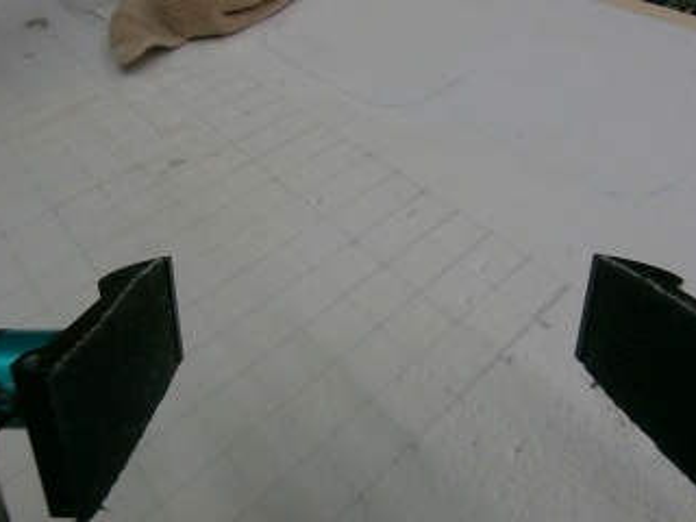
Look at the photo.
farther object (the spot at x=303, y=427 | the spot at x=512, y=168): the spot at x=512, y=168
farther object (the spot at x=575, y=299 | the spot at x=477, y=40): the spot at x=477, y=40
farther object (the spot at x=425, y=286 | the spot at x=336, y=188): the spot at x=336, y=188
